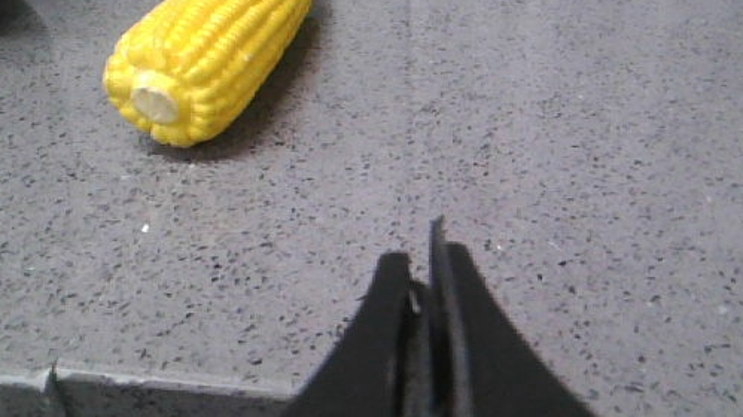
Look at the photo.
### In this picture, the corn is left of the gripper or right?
The answer is left.

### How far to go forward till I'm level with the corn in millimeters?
149 mm or so.

